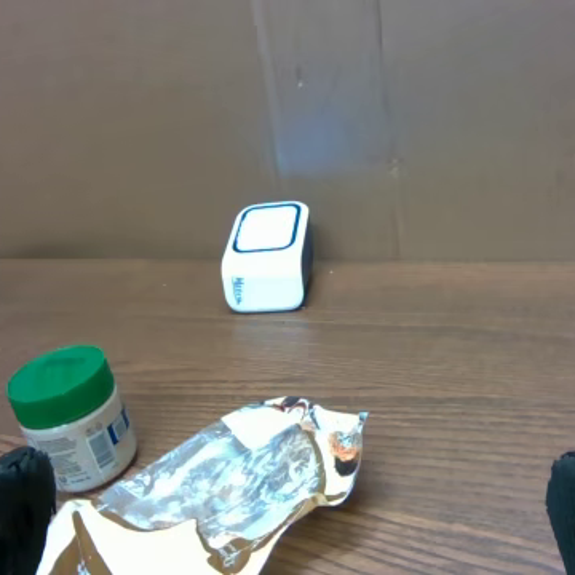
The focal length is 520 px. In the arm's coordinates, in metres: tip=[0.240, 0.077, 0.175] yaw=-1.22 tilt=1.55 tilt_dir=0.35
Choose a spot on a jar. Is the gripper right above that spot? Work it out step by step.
Jar: pixel (61, 390)
Spot straight below the gripper: below the picture
Error right in the picture ~ -0.174 m
Error up in the picture ~ 0.198 m
Picture right, in the arm's axes = (cos(yaw), sin(yaw)) = (cos(-1.22), sin(-1.22)) = (0.344, -0.939)
Picture up, in the arm's axes = (-sin(yaw), cos(yaw)) = (0.939, 0.344)
Move = error right * picture right + error up * picture up = -0.174 * (0.344, -0.939) + 0.198 * (0.939, 0.344) = (0.126, 0.231) m
Goal = tip + move = (0.240, 0.077) + (0.126, 0.231) = (0.366, 0.308) m
Length of the move = sqrt(0.126**2 + 0.231**2) = 0.263 m
Lined up (within 0.02 m)? 0.263 >= 0.02, so no
